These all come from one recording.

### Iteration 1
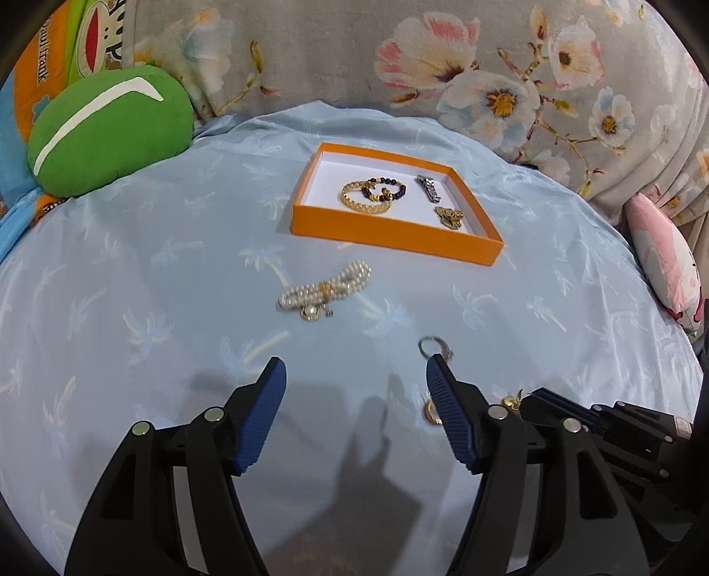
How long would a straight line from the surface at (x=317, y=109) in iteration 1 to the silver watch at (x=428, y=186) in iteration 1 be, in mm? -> 253
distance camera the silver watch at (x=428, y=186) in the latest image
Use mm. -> 354

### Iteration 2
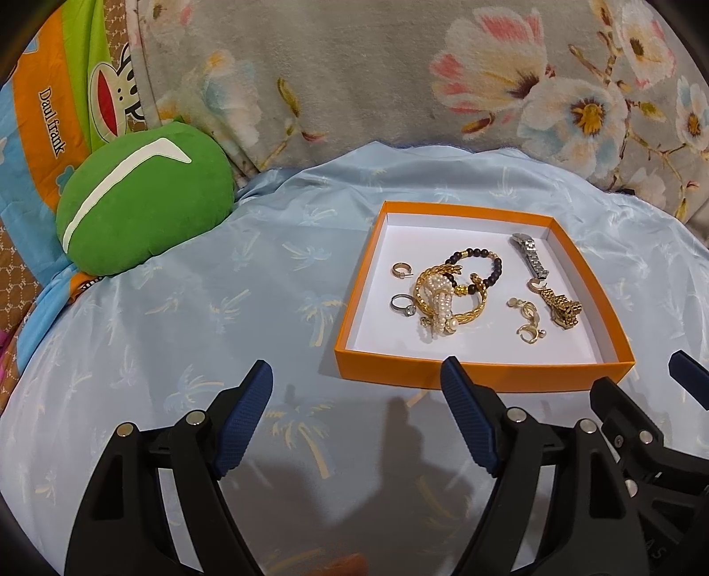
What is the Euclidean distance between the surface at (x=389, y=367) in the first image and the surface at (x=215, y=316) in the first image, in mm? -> 118
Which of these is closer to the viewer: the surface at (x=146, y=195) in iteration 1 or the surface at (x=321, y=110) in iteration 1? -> surface at (x=146, y=195) in iteration 1
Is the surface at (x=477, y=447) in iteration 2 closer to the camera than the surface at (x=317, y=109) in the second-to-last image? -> yes
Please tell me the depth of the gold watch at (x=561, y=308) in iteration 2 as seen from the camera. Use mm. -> 175
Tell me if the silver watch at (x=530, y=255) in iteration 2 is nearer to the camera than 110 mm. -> no
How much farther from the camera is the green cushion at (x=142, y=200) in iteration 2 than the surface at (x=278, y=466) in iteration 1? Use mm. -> 194
